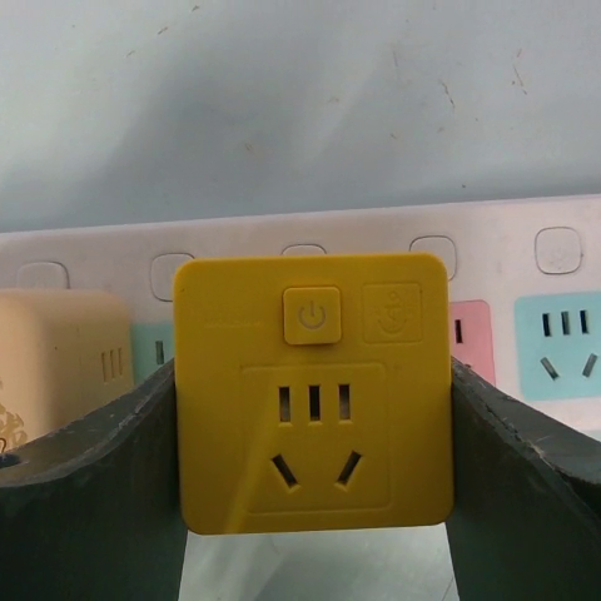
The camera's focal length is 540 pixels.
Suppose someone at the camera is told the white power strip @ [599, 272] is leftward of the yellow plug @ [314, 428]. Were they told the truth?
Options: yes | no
no
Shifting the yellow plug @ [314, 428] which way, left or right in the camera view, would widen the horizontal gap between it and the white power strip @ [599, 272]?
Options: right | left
left
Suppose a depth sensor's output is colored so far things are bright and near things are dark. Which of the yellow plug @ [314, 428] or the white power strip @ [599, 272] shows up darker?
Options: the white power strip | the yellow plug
the yellow plug
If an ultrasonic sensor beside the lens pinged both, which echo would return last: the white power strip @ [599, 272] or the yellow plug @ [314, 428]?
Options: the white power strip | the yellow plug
the white power strip
